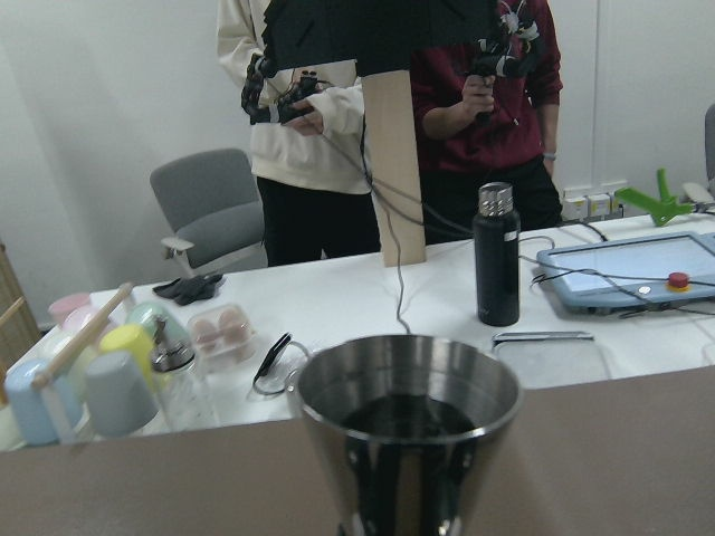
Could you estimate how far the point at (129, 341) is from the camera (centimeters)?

approximately 76.6 cm

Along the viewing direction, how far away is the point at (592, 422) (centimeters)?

approximately 50.9 cm

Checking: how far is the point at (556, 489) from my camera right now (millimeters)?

approximately 447 mm

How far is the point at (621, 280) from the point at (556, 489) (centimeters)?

approximately 57.0 cm

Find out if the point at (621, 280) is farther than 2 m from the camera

no

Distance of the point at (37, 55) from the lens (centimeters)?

approximately 207.8 cm

